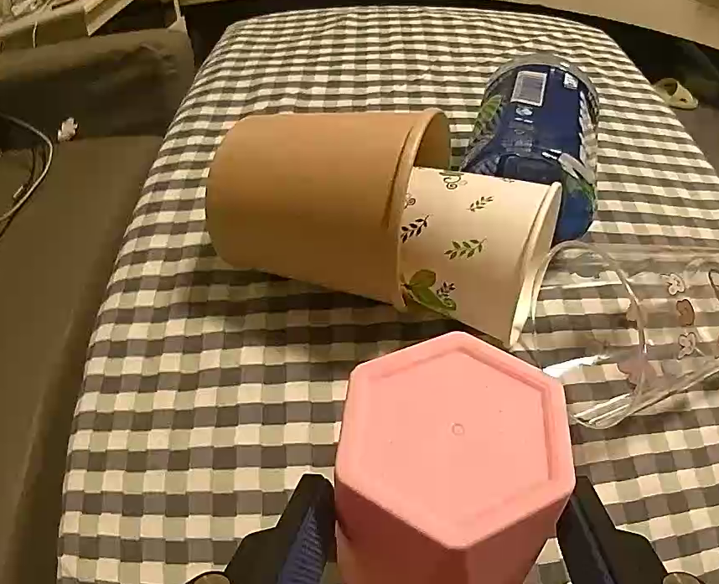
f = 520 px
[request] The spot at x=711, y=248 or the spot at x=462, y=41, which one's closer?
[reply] The spot at x=711, y=248 is the nearer one.
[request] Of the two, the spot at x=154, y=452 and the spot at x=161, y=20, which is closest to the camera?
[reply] The spot at x=154, y=452 sits closer.
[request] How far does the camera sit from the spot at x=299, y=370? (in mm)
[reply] 220 mm, roughly.
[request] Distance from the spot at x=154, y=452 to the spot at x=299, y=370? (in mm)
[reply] Around 73 mm, point to point.
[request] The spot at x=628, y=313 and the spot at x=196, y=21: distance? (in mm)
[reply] 1712 mm or so.
